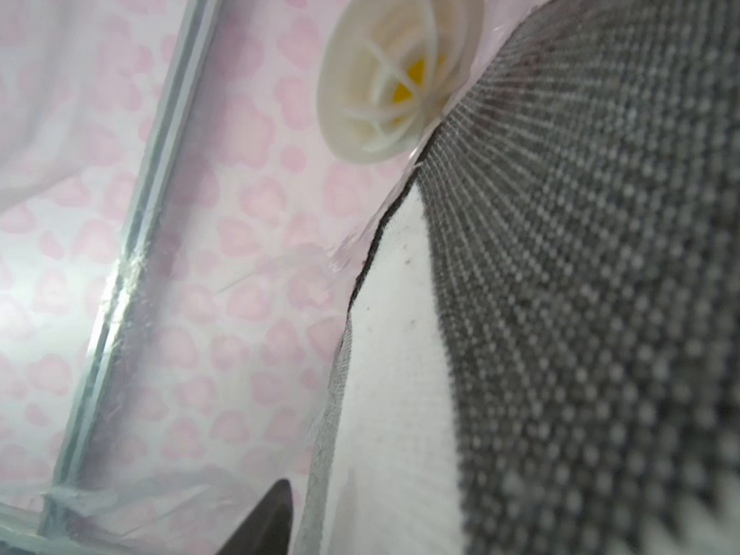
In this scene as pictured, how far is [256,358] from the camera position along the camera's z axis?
57.8cm

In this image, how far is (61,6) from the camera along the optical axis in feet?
1.577

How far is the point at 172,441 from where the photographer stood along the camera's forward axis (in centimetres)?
60.5

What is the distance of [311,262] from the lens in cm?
54.4

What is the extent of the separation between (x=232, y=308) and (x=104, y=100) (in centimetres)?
29.3

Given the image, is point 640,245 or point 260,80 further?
point 260,80

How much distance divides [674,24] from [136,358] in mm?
670

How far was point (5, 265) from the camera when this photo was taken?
21.43 inches

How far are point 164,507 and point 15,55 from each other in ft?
2.087

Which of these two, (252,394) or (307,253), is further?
(252,394)

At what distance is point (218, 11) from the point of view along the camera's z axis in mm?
453

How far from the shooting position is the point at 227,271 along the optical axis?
0.549 metres

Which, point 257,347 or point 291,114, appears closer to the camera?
point 291,114

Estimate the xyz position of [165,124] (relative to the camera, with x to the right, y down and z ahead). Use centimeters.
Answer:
(-24.6, -17.2, 47.0)

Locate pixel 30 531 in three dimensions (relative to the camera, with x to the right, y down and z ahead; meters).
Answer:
(-0.531, 0.374, 0.599)

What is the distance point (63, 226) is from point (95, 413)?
0.840 feet

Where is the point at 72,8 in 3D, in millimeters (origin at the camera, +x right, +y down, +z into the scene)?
(-356, -301, 481)

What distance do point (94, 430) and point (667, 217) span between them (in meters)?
0.743

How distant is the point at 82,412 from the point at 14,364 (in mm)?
123

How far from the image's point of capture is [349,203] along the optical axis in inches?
20.61

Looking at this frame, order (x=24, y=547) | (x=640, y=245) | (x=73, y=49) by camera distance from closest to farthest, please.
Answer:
(x=640, y=245), (x=73, y=49), (x=24, y=547)

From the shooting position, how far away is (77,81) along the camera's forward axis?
49.6 cm

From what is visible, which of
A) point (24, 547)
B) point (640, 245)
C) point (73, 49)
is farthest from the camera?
point (24, 547)
